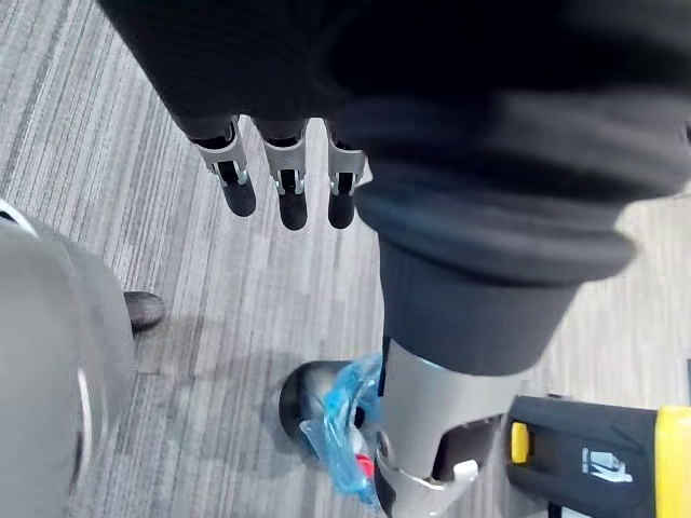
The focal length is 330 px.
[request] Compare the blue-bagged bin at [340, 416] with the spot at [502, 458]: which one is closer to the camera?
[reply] the blue-bagged bin at [340, 416]
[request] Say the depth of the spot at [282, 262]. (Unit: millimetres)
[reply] 681 mm
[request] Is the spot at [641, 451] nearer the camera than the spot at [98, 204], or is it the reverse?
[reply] the spot at [98, 204]
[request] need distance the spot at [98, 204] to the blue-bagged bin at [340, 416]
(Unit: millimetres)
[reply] 496 mm
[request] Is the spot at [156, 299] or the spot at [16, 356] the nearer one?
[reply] the spot at [16, 356]
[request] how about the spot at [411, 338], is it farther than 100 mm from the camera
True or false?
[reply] false
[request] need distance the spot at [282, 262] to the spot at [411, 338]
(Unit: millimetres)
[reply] 639 mm
